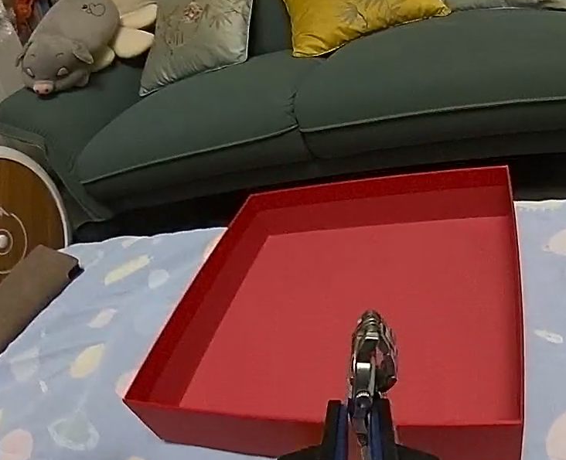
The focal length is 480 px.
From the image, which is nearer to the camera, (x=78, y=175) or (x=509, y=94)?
(x=509, y=94)

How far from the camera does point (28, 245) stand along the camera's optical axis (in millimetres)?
1198

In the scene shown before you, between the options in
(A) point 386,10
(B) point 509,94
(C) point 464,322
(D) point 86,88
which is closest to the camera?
(C) point 464,322

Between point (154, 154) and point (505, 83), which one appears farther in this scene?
point (154, 154)

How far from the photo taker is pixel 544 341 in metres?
0.262

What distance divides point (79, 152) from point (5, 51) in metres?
0.616

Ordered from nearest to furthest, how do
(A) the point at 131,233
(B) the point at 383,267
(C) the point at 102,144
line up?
1. (B) the point at 383,267
2. (C) the point at 102,144
3. (A) the point at 131,233

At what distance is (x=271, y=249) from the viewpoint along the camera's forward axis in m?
0.456

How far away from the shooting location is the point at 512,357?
10.27 inches

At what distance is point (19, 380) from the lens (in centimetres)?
43.8

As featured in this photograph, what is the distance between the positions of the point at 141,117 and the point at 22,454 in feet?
3.427

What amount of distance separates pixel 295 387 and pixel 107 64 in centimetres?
143.0

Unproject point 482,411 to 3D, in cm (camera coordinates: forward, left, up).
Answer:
(23.9, -11.2, -10.3)

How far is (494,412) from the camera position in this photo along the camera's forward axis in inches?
9.25

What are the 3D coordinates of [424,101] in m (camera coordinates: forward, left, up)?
(0.858, -0.260, 0.250)

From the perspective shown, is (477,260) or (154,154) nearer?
(477,260)

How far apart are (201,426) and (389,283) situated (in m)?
0.180

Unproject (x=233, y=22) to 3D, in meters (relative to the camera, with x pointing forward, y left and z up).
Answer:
(1.319, 0.164, 0.618)

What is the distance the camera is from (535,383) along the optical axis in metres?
0.241

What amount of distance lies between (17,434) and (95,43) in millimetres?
1272

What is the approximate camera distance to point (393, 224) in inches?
16.57

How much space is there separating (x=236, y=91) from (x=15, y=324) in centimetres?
77.0

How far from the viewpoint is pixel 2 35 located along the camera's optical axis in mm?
1439
